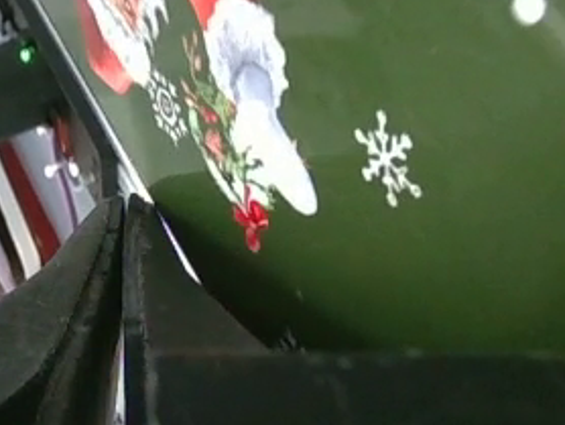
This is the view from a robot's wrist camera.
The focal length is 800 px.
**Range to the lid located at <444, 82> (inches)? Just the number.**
2.6

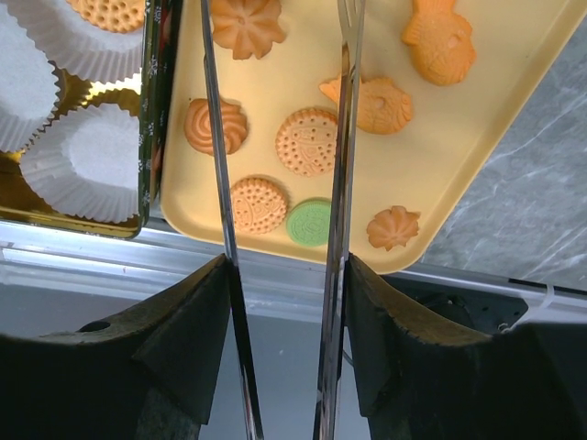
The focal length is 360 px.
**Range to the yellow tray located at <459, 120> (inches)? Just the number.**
10.0

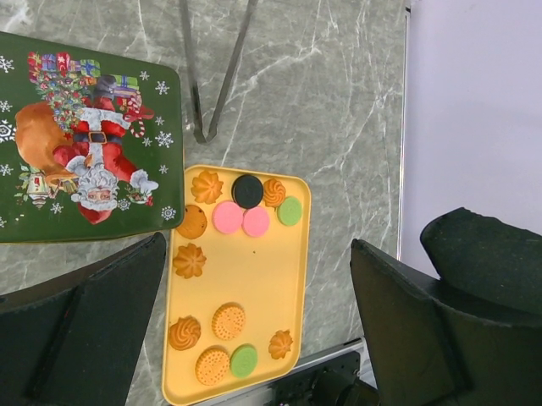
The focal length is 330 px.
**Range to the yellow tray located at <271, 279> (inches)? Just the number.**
19.7

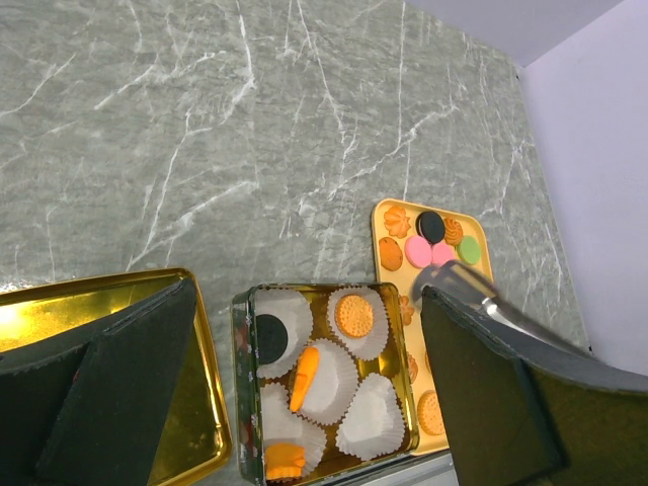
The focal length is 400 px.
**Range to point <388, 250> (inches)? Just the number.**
19.8

